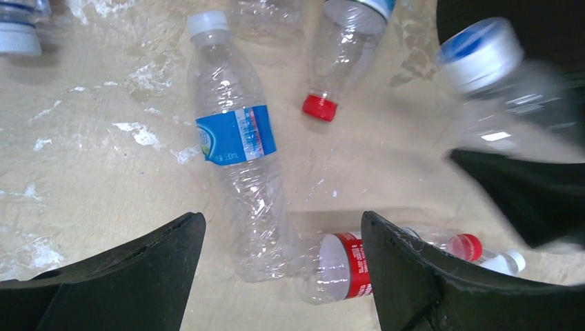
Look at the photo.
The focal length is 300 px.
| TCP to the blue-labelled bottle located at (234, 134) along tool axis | 8.4 centimeters. |
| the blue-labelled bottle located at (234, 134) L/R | Left. |
